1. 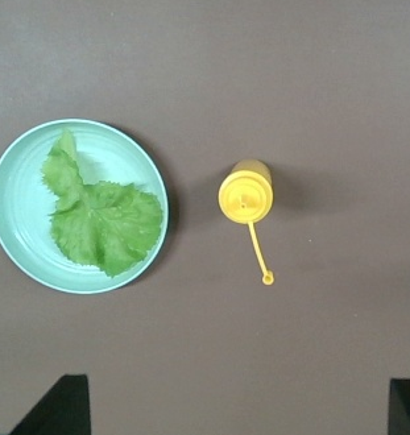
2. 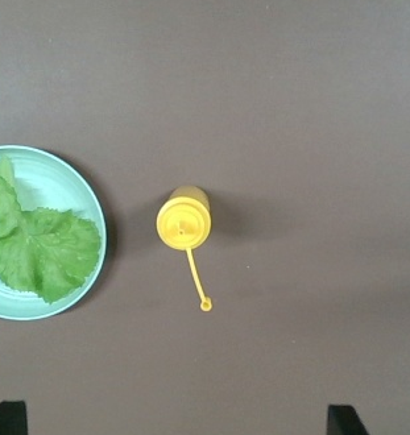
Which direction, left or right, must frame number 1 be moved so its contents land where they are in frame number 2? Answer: left
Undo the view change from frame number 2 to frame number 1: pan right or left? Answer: right
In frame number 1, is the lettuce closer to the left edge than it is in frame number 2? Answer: no
